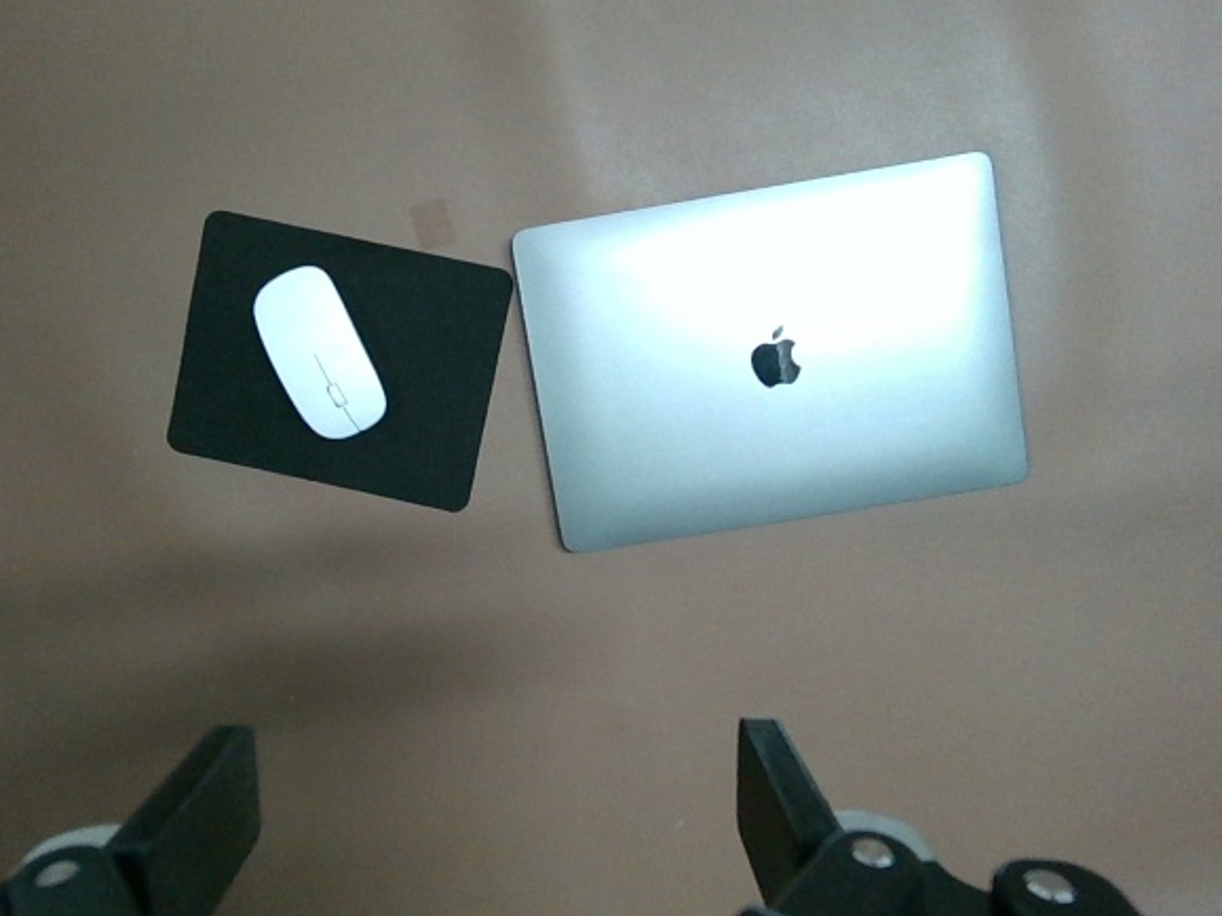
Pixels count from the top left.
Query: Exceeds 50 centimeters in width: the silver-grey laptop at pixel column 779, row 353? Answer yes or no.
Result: no
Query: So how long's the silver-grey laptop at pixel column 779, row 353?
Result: Estimated 30.2 centimeters.
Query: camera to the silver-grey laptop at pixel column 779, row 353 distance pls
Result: Estimated at 52.1 centimeters.
